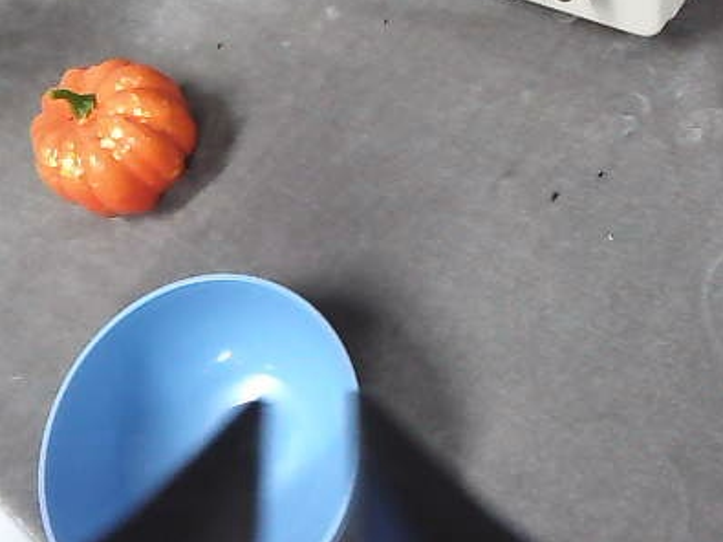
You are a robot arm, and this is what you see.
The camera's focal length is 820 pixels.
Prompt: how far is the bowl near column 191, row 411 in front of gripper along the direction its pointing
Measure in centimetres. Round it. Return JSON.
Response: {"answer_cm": 22}

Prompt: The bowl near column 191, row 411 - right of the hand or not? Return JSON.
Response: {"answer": false}

